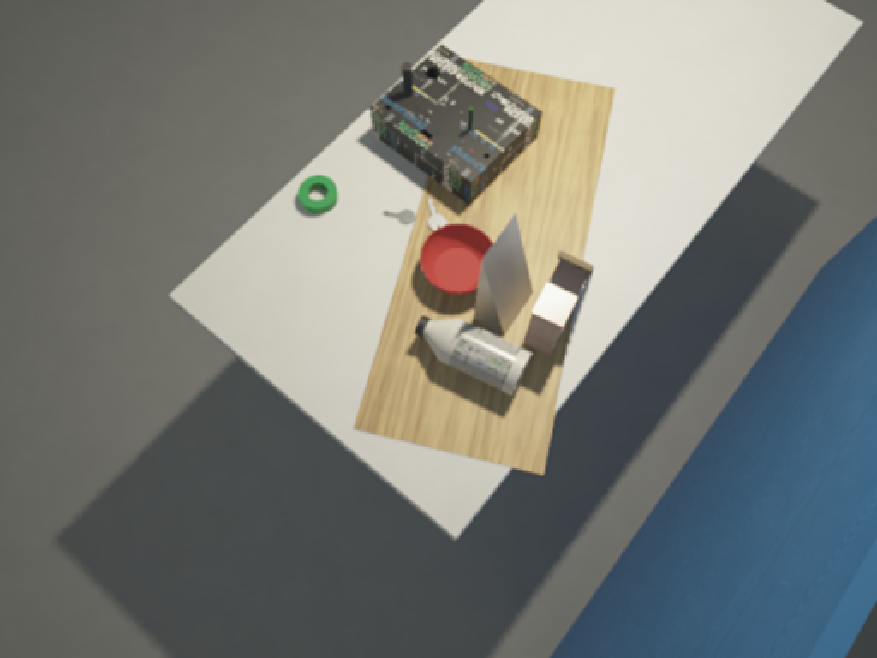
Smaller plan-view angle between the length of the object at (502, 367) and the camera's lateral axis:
27 degrees
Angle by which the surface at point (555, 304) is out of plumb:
90 degrees
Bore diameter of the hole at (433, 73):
26 mm
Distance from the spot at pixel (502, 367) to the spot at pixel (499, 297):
97 mm
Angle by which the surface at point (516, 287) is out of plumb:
17 degrees
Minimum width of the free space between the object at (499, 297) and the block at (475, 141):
130 mm
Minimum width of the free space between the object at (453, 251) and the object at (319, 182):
166 mm
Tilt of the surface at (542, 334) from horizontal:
90 degrees
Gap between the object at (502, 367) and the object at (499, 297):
22 mm
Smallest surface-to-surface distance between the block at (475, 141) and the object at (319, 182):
114 mm
